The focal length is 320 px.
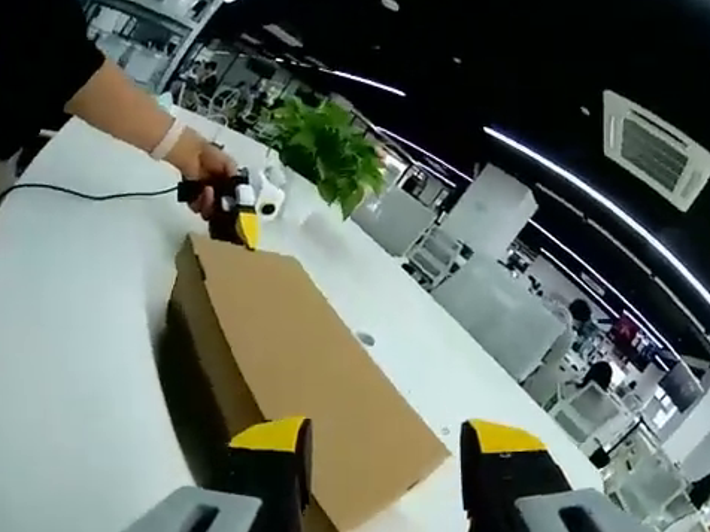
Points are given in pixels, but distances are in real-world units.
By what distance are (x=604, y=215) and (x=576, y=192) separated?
59.9 cm

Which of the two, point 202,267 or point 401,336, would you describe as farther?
point 401,336

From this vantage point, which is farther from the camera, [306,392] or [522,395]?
[522,395]

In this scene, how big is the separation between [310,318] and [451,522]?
292mm

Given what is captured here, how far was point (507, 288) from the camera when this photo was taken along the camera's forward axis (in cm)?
106.4

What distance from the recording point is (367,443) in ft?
0.646

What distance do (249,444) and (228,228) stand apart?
33.7 cm

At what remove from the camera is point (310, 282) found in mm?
376

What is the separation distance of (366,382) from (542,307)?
3.179 feet

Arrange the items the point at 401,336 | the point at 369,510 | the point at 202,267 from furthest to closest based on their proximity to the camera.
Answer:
the point at 401,336, the point at 202,267, the point at 369,510

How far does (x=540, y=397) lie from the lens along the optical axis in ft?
7.537

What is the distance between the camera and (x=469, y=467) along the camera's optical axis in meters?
0.081

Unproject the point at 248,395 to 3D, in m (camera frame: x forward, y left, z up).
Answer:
(0.181, 0.069, -0.082)

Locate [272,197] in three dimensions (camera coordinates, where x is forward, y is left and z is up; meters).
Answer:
(0.452, 0.124, 0.103)

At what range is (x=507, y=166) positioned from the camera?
5.034m

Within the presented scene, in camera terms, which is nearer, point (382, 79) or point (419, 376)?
point (419, 376)

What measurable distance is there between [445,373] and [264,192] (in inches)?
19.42

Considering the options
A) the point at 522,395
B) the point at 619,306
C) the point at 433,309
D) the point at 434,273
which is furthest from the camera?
the point at 619,306

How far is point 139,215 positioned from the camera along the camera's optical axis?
0.416 metres

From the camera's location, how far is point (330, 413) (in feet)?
0.673

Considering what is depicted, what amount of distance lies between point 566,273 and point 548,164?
6.875 feet

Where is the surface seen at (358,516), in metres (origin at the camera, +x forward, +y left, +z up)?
(0.135, 0.000, -0.140)

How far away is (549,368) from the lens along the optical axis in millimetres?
2362
